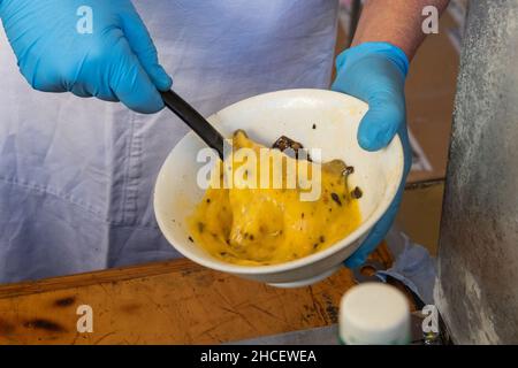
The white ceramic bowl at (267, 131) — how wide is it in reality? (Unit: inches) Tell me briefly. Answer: Around 8.4 inches across.
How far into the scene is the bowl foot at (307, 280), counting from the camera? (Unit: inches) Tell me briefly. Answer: It's roughly 31.9 inches from the lens.
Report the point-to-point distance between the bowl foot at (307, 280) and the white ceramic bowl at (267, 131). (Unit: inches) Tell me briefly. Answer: Approximately 5.9 inches.
